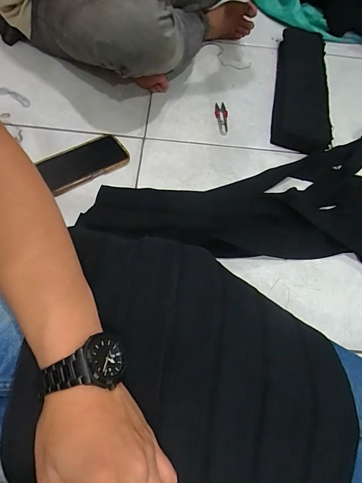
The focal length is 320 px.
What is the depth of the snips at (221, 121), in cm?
68.1
